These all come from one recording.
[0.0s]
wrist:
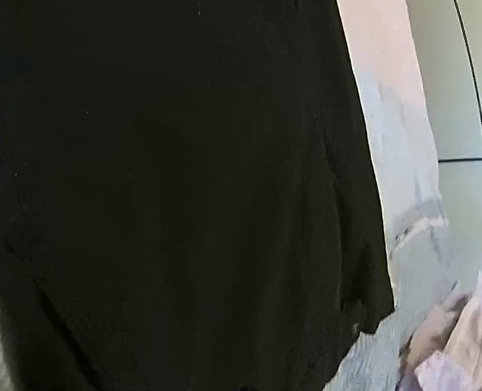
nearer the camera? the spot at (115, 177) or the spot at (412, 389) That would be the spot at (115, 177).
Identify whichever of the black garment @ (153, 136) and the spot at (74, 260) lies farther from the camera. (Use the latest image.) the black garment @ (153, 136)
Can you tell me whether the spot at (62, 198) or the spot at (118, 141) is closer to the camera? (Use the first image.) The spot at (62, 198).
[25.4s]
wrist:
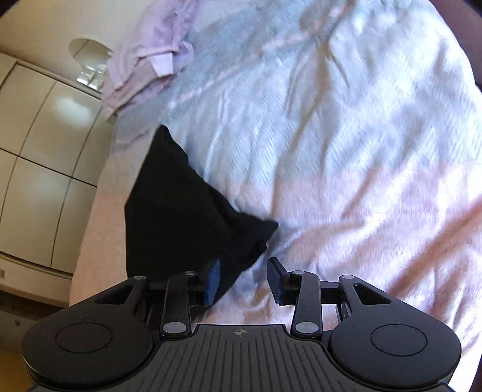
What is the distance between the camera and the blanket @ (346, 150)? Approximately 7.4 in.
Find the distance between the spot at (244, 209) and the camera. It's about 10.5 in away.
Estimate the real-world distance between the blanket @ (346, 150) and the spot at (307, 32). The distance is about 8.6 in.
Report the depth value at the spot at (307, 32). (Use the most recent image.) Approximately 9.7 in.
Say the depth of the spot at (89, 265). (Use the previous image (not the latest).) Somewhere near 5.0 in.
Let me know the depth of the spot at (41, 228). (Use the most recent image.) Close to 55.4 in.
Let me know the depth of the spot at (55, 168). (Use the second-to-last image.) Close to 4.8 in.
